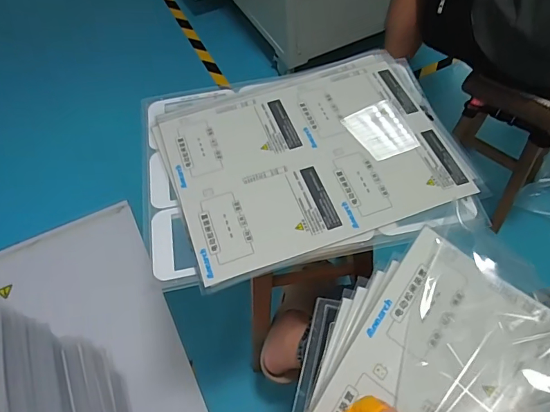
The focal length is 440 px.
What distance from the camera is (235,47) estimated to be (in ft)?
5.462

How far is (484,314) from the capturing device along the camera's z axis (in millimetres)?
411

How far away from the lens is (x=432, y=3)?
2.992 feet

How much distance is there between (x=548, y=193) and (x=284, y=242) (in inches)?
41.34

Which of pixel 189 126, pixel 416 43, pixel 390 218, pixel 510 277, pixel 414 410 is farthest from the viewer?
pixel 510 277

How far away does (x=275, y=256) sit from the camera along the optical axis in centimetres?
51.9

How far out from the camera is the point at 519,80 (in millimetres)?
776

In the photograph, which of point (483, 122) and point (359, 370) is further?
point (483, 122)

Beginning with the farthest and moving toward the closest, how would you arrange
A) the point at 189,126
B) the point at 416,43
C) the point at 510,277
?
the point at 510,277
the point at 416,43
the point at 189,126

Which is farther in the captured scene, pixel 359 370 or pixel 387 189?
pixel 387 189

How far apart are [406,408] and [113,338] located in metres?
1.321

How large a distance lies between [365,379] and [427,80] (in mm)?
1382

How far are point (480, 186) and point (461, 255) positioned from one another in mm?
172

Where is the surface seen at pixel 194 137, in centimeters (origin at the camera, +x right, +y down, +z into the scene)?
(-11.3, -9.7, 62.7)

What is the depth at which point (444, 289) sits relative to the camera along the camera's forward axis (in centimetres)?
42.0

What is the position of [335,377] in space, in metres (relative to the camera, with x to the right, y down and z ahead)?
(0.053, 0.151, 0.381)

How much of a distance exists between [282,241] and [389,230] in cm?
13.3

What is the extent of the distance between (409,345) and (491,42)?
1.976 ft

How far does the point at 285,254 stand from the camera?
0.521 m

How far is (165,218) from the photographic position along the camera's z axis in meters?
0.562

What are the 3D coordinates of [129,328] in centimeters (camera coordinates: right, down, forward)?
(-49.2, 41.6, 151.9)

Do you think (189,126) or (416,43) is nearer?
(189,126)

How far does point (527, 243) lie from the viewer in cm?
128.2
